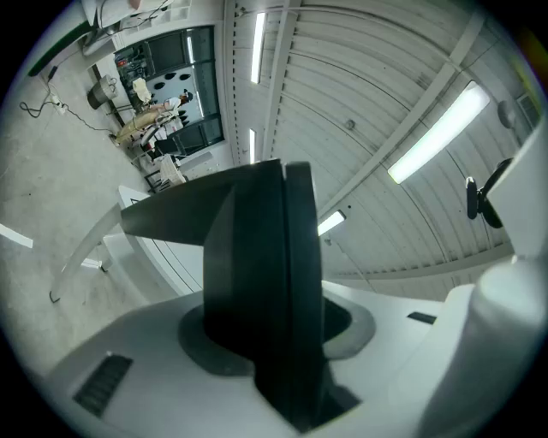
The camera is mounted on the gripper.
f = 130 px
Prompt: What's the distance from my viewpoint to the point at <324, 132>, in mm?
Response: 1763

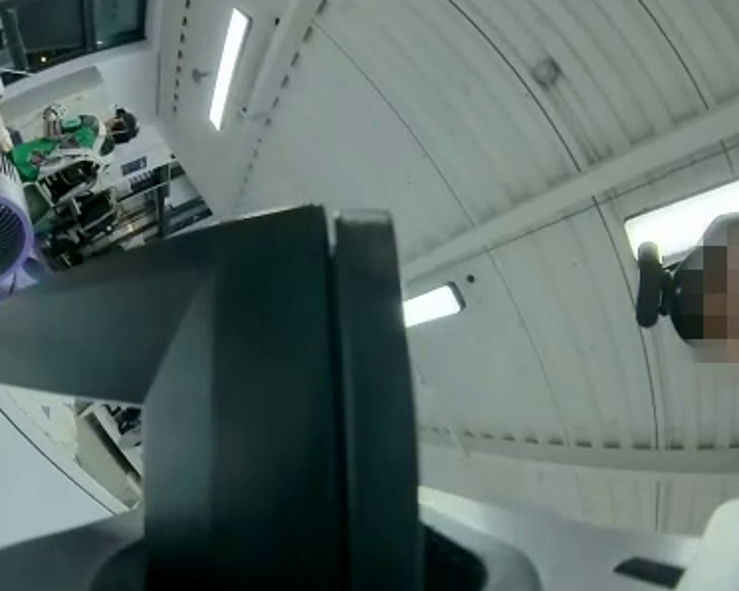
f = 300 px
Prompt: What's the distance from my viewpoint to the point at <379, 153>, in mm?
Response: 2217

